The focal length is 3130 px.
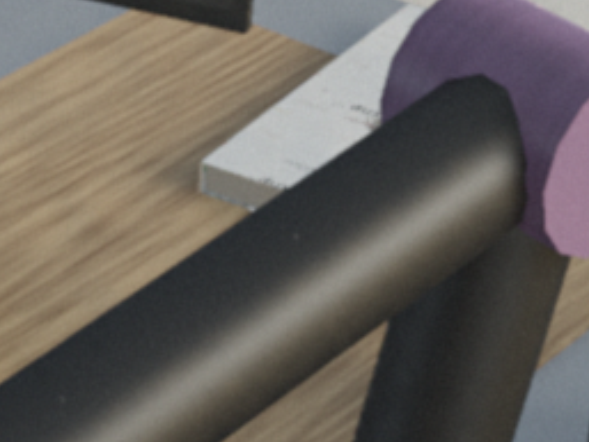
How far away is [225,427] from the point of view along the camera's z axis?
28.66 inches

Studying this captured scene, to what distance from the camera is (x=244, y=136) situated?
162.2 centimetres

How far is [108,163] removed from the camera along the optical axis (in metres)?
1.622

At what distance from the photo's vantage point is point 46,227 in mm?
1559
